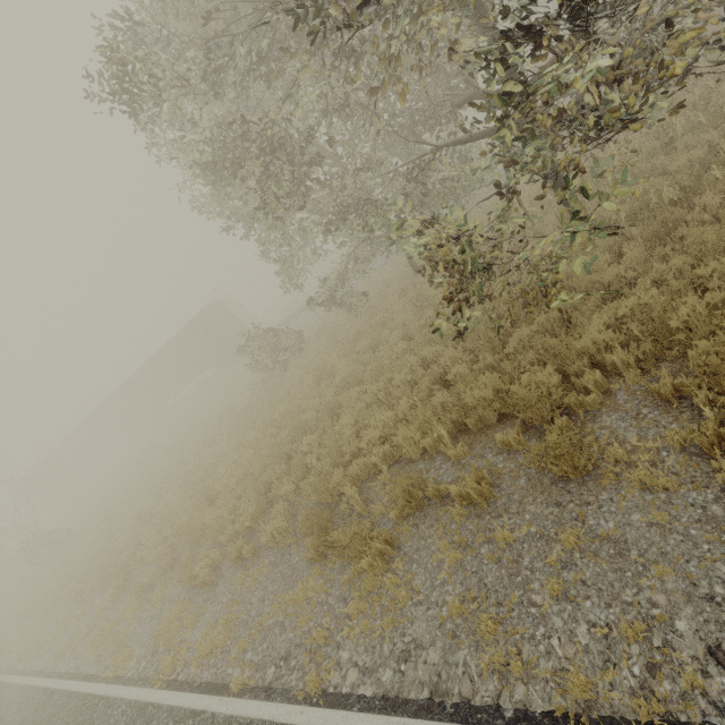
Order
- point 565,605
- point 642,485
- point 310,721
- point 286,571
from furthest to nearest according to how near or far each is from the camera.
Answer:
1. point 286,571
2. point 310,721
3. point 642,485
4. point 565,605

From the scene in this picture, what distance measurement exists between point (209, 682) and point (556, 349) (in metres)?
7.41

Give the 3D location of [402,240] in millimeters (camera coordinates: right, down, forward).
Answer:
(617, -1869, 5562)

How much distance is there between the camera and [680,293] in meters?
5.30

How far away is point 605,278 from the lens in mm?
6113

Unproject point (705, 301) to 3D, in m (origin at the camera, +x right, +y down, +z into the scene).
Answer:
(4.21, -0.75, 4.46)

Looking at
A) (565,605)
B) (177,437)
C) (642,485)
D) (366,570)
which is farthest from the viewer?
(177,437)

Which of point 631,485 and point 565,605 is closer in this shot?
point 565,605

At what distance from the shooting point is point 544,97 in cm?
385

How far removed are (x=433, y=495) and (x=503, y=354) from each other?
3070 millimetres

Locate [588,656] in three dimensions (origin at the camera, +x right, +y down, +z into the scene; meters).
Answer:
(1.87, 2.43, 3.00)

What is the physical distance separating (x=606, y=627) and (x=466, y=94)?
9.30 metres

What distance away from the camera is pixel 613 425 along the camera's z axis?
14.5 ft

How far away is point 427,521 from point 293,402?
321 inches

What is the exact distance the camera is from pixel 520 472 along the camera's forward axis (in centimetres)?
479

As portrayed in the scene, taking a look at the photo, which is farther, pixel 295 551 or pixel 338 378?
pixel 338 378

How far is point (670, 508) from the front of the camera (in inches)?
134

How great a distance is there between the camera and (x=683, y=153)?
8.08 meters

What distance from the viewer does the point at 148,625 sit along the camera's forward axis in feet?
26.7

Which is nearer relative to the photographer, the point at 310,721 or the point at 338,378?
the point at 310,721

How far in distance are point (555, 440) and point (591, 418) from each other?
3.88ft
